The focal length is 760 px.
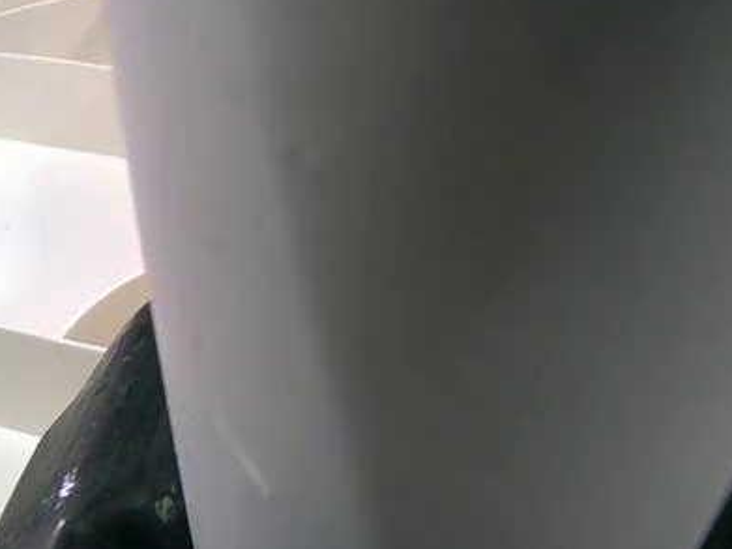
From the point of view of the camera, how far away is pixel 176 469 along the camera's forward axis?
0.062m

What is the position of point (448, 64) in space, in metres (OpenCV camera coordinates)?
(0.005, -0.012, 0.044)

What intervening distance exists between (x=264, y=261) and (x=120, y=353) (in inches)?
0.96

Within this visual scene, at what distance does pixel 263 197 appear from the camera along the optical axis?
0.168ft

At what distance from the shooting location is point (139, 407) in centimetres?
6.5

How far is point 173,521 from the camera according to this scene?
6.1 centimetres

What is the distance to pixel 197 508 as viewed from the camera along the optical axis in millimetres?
62

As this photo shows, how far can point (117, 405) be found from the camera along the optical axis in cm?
6.5

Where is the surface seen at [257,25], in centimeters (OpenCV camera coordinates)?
(-0.7, -1.5, 4.5)

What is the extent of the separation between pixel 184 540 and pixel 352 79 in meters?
0.040

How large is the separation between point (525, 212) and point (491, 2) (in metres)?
0.014

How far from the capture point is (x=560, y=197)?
0.049 metres

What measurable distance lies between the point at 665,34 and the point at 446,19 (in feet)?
0.043

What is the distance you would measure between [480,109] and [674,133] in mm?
13

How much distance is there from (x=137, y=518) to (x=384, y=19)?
42mm

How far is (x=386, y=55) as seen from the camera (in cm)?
4.4

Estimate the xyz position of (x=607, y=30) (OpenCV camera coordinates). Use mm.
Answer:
(14, -14, 43)

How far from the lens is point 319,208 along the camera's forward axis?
0.164 ft
